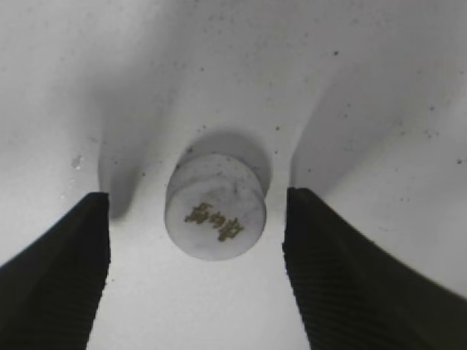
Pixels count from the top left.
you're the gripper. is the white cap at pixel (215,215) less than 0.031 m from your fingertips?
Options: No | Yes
Yes
